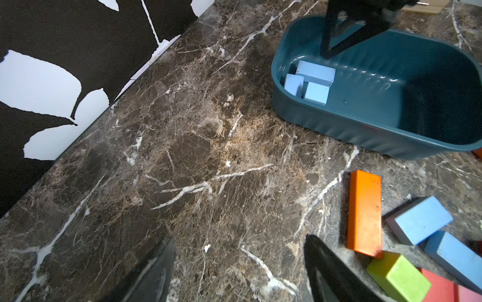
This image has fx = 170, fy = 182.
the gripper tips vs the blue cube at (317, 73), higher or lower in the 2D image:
lower
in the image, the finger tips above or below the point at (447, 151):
below
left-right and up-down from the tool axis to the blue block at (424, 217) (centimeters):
21.5 to the right, 6.8 down
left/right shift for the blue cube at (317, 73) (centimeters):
13.1 to the right
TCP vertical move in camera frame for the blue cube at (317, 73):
up
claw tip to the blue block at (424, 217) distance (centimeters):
23.8
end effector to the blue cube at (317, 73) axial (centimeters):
23.3
